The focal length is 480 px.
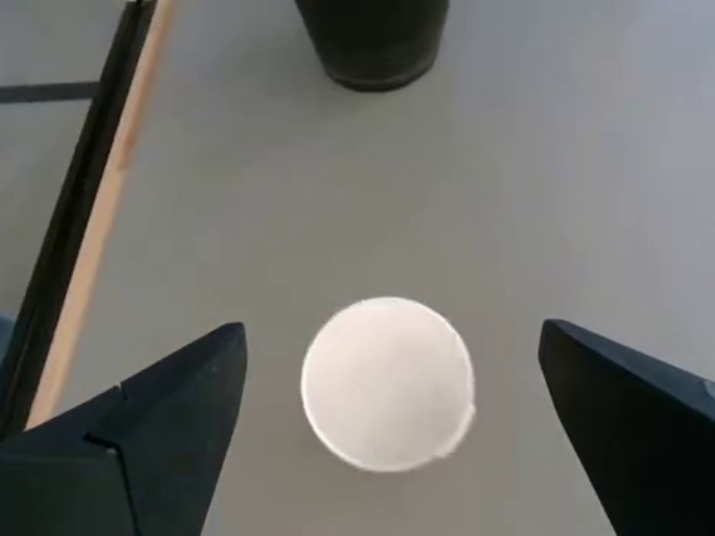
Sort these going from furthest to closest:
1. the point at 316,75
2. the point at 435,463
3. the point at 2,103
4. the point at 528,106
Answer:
the point at 2,103 > the point at 316,75 > the point at 528,106 > the point at 435,463

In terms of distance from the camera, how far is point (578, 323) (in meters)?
0.190

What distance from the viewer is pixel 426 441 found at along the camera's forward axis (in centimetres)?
11.9

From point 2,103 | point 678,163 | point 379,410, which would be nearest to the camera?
point 379,410

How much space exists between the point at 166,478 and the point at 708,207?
0.228m

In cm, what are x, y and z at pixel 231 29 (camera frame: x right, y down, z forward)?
(-7.3, -13.9, 28.1)

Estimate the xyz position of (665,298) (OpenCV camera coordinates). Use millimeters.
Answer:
(121, 12, 190)

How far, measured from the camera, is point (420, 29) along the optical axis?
0.724 feet

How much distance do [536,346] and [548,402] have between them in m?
0.022

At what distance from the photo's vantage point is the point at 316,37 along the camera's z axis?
0.750 feet

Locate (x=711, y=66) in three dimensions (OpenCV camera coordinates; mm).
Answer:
(171, -97, 231)

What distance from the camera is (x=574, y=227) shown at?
206mm

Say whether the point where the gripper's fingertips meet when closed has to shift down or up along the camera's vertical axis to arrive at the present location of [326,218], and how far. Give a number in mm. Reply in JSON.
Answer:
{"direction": "up", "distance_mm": 41}

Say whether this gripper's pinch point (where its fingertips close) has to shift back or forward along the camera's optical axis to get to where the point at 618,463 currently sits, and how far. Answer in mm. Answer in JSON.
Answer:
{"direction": "back", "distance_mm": 28}

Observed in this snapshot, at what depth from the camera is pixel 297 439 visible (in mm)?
185

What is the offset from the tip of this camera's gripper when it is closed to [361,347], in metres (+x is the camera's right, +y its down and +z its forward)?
(-0.010, 0.002, 0.018)

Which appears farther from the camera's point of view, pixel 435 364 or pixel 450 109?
pixel 450 109

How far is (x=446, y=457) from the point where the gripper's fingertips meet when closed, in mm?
87

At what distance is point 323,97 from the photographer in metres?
0.251

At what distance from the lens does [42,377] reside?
20.8cm

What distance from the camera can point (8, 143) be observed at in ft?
4.037

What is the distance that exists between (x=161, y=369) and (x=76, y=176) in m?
0.215

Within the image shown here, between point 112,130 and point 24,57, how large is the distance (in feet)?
4.774

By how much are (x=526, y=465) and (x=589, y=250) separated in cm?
9.0

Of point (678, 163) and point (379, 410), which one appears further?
point (678, 163)

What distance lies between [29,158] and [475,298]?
134.5cm

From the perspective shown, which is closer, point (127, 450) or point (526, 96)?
point (127, 450)
